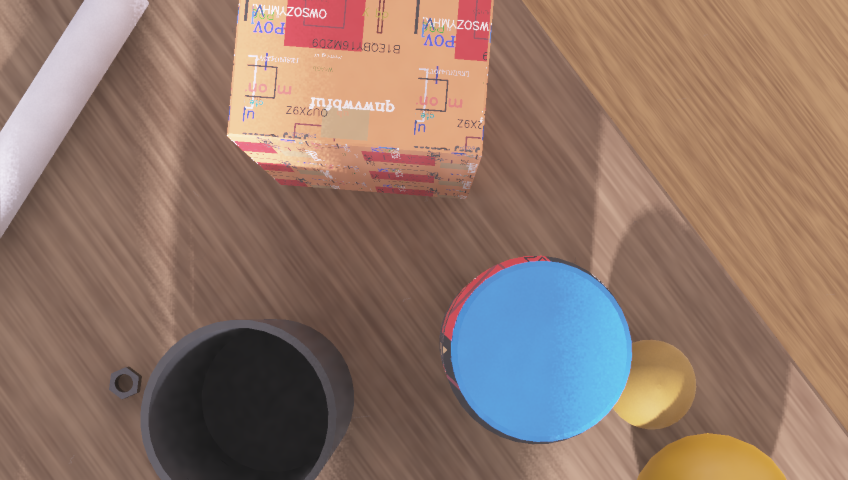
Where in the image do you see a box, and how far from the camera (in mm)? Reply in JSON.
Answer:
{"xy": [363, 92], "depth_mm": 417}

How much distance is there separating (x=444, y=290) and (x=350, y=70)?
0.17 metres

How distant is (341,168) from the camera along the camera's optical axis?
48.6 centimetres

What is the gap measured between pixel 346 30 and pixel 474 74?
0.05 meters

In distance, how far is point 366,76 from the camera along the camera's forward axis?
1.368 feet

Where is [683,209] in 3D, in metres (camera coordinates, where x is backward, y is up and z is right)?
(-1.216, 0.030, 0.258)

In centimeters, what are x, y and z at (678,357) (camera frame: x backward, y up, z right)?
(-53.4, -5.1, 11.1)

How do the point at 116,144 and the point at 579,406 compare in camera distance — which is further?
the point at 116,144

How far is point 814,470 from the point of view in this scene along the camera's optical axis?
563mm

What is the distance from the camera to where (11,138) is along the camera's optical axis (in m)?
0.55

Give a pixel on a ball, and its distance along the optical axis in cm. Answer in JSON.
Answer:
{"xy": [656, 386], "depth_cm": 52.6}

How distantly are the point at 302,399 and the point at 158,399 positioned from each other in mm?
105

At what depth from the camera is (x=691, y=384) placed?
533 millimetres

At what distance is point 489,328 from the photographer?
1.382 ft

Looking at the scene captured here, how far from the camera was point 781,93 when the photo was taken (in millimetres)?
1223

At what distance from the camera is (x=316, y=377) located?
56.2 cm

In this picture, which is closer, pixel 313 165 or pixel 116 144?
pixel 313 165

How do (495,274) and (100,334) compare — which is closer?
(495,274)

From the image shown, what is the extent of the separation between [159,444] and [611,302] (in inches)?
7.06
